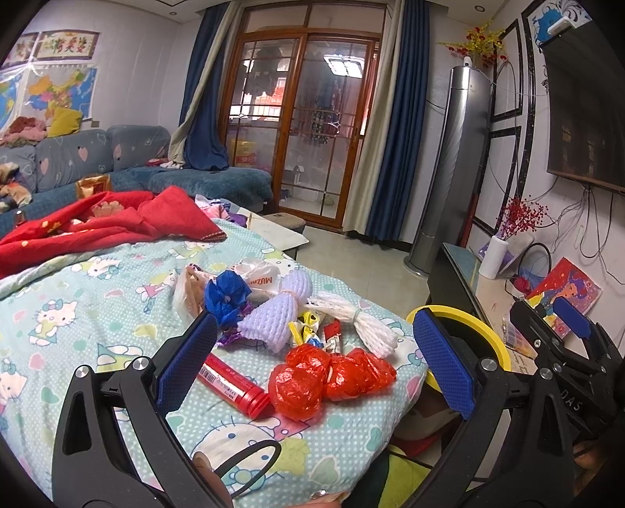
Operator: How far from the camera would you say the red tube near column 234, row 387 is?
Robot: 0.192 m.
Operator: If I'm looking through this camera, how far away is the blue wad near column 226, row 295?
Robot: 0.278 m.
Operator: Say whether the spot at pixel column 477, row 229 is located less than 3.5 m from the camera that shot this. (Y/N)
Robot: Y.
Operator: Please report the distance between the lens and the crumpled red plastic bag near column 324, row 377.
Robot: 0.206 m.
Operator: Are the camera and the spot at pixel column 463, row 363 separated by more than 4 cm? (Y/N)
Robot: Y.
